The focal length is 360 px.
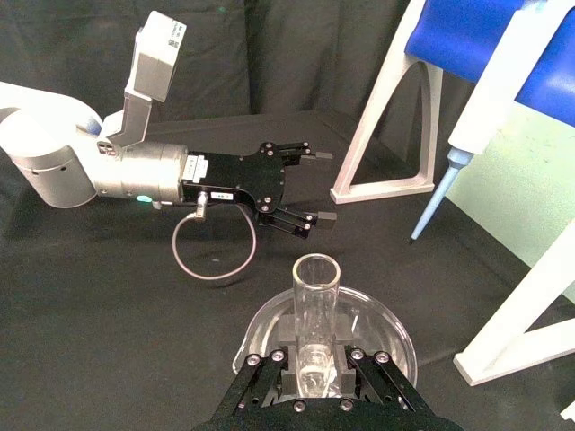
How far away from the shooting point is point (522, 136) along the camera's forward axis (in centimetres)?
69.9

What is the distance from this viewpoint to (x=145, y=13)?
0.596m

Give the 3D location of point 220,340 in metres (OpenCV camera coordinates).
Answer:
(-0.061, 0.116, 0.327)

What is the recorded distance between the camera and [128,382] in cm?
29.4

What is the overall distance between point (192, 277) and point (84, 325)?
110 mm

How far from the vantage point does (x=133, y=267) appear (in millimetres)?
395

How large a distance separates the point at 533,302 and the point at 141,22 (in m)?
0.680

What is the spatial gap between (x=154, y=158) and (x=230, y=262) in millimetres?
146

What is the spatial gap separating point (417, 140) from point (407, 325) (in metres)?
0.600

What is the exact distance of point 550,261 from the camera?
244 mm

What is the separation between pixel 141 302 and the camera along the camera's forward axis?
359 mm

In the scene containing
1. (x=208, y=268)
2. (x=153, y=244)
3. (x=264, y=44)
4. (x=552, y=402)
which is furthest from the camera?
(x=264, y=44)

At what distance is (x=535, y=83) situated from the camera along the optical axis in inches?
10.43

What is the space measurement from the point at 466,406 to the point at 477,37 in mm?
320

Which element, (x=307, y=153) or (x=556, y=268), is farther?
(x=307, y=153)

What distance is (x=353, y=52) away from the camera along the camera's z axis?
73.1 centimetres

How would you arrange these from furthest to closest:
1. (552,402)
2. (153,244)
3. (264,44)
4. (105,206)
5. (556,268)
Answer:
(264,44), (105,206), (153,244), (552,402), (556,268)

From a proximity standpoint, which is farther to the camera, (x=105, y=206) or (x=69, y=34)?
(x=69, y=34)

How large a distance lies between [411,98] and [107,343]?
29.73 inches

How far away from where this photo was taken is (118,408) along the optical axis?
0.910 feet

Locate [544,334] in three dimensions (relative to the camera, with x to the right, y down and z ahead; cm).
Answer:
(24.4, 11.2, 33.1)

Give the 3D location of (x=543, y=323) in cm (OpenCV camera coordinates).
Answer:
(26.4, 11.1, 36.1)

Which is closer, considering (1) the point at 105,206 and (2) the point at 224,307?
(2) the point at 224,307
